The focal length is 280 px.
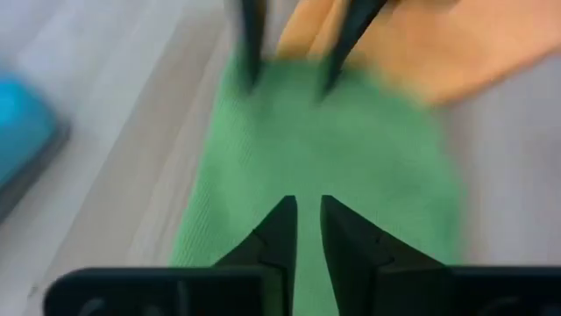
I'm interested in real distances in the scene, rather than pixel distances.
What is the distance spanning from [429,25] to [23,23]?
0.398m

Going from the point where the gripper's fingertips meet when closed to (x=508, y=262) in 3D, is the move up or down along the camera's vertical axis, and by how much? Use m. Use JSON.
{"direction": "down", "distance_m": 0.038}

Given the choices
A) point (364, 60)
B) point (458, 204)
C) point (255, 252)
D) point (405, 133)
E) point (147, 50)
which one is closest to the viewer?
point (255, 252)

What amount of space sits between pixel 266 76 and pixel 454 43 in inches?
6.03

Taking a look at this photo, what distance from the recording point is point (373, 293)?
0.059m

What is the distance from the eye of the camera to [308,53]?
228 millimetres

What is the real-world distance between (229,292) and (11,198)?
0.249 m

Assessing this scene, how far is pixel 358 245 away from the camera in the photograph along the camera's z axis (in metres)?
0.067

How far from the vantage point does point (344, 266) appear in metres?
0.076

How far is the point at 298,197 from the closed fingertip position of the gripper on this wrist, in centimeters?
7.5

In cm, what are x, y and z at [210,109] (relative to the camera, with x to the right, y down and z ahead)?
(-5.6, -4.0, 22.3)

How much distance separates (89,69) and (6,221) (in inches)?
5.48

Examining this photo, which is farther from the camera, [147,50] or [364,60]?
[147,50]

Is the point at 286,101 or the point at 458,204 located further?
the point at 286,101

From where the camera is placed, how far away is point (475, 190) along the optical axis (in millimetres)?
177

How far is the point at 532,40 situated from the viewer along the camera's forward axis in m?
0.221

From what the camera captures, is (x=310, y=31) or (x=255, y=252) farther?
(x=310, y=31)

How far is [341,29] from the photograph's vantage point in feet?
0.489

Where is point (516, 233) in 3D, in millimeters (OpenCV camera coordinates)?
(137, 43, 163)

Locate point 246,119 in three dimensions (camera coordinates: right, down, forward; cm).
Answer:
(-2.7, -3.0, 21.2)

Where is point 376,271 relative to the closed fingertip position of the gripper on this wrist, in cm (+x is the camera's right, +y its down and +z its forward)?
(0.9, 0.3, -5.2)

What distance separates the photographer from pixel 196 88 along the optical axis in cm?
23.4

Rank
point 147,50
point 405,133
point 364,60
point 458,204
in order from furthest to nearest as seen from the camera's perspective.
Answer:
point 147,50 > point 364,60 > point 405,133 > point 458,204

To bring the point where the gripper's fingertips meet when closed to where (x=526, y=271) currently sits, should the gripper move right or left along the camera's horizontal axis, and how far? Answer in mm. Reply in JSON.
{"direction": "right", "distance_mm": 20}

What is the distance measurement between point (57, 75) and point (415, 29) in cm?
31.7

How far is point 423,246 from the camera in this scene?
16.4cm
